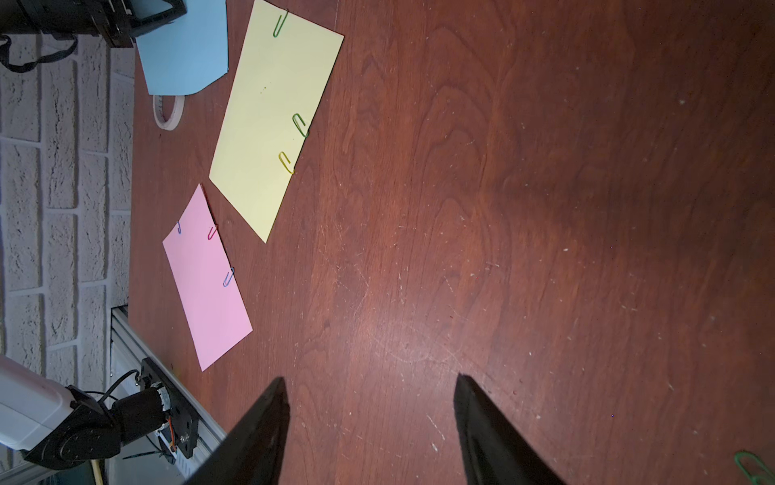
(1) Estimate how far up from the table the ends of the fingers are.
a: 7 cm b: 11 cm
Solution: b
